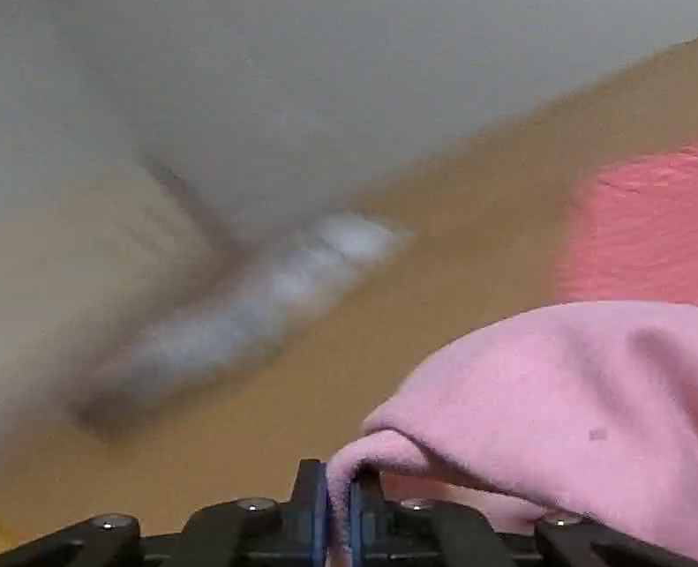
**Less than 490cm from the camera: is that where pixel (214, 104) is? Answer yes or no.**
yes

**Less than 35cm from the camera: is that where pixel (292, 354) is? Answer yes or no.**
no

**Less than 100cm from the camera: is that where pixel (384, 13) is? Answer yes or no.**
no

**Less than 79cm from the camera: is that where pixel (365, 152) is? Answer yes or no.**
no

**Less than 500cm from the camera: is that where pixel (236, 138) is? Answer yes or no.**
yes

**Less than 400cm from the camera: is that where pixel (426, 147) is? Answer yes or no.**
yes

